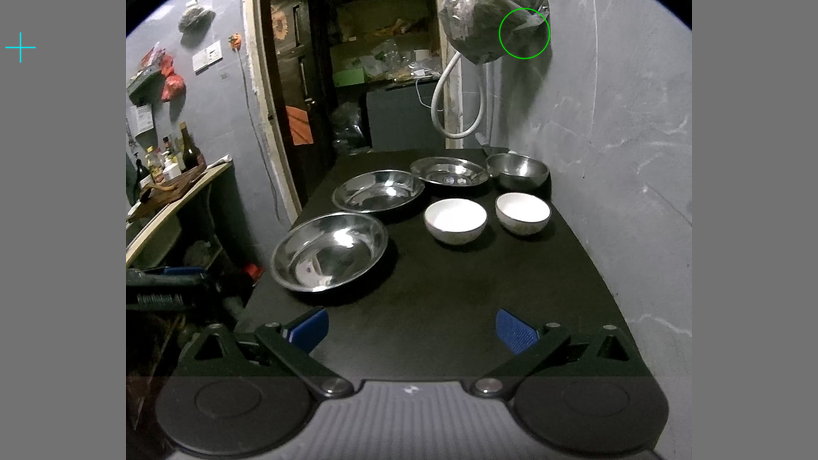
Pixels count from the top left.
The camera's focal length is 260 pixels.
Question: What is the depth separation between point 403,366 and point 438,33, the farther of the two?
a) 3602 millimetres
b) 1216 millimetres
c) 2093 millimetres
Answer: b

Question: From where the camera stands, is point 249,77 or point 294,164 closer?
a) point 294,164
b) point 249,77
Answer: b

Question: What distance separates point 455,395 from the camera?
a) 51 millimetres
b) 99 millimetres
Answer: a

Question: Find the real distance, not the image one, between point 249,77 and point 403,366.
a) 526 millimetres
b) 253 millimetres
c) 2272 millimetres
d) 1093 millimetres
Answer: d

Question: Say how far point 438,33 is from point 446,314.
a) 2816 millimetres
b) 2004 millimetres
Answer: b

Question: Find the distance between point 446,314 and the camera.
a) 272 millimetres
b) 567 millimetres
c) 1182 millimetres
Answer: a

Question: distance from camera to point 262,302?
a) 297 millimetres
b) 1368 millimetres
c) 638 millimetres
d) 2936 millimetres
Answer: a

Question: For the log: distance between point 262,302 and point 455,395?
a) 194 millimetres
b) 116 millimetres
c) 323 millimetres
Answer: c

